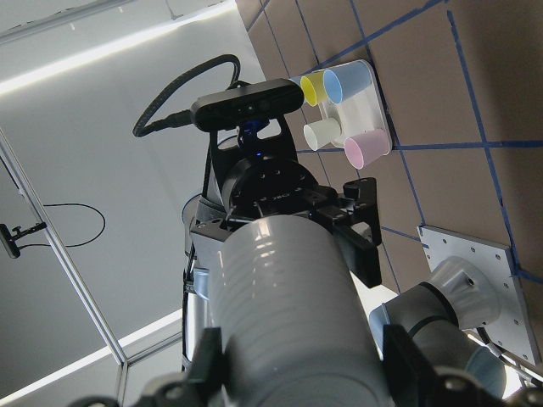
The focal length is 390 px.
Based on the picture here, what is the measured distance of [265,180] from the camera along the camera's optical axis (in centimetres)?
29.7

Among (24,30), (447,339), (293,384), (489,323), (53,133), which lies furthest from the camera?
(53,133)

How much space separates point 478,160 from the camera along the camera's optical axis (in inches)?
26.31

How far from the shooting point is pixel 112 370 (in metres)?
1.629

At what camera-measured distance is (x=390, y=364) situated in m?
0.130

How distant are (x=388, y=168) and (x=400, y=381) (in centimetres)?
87.4

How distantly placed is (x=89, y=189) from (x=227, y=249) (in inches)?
90.63

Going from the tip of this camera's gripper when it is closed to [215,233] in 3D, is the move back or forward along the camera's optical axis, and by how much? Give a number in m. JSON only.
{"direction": "forward", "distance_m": 0.088}

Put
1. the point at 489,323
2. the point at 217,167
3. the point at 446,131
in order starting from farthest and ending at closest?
the point at 489,323 → the point at 446,131 → the point at 217,167

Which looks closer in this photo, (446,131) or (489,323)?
(446,131)

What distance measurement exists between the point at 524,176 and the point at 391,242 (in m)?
0.536

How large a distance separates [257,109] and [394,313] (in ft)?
1.900

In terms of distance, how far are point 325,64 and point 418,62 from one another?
0.353m

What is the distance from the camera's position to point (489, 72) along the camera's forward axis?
571mm

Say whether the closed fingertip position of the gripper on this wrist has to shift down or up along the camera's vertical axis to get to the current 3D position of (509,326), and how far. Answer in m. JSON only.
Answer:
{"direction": "down", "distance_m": 0.184}

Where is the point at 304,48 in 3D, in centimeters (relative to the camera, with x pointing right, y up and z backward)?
(8.5, 42.5, -108.3)

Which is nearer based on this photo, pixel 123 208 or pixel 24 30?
pixel 24 30

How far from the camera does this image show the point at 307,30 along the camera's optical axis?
3.346ft

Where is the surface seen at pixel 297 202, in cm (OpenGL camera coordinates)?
(1.6, 0.1, -26.5)

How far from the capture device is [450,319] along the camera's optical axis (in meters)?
0.757

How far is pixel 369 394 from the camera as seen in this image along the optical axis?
0.123m

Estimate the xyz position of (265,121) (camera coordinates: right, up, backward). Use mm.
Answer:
(-6, 65, -313)

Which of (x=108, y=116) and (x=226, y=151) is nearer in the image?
(x=226, y=151)

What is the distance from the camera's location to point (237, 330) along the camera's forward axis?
137 mm

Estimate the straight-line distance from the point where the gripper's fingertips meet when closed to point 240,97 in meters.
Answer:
0.193

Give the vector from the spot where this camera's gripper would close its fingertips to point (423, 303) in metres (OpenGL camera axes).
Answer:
(0.276, -0.135, -0.595)

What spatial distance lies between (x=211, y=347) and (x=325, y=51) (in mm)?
965
